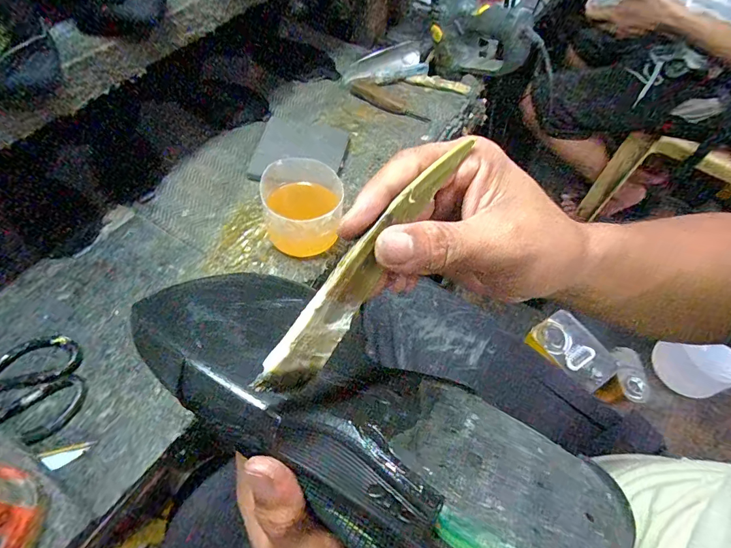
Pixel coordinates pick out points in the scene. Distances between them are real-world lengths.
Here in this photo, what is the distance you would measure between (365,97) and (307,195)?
0.242 metres

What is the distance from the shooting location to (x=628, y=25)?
779 mm

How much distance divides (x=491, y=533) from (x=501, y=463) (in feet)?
0.114

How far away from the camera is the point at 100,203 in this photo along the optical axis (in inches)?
21.08

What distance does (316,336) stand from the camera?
16.9 cm

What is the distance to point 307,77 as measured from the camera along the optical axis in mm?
678

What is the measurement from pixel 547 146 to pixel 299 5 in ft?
2.535

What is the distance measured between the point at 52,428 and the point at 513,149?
1.143 m

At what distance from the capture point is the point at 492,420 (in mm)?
214

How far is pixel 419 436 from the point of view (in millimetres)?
190

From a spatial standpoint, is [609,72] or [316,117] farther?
[609,72]

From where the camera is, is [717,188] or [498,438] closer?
[498,438]

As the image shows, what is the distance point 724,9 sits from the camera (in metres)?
0.732

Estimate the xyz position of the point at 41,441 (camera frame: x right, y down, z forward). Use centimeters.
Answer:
(-30.2, 15.6, 38.2)

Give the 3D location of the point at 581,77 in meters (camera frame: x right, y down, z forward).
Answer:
(0.478, -0.435, 0.912)

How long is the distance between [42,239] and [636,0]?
1024 mm

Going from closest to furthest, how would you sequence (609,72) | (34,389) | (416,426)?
1. (416,426)
2. (34,389)
3. (609,72)

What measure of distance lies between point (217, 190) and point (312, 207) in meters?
0.140

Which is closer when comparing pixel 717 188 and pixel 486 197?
pixel 486 197

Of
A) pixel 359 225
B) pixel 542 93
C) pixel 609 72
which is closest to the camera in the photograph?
pixel 359 225

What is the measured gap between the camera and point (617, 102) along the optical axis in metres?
0.932

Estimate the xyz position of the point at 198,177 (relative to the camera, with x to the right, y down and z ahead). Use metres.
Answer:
(-0.230, -0.133, 0.560)

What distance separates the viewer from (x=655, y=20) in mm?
754
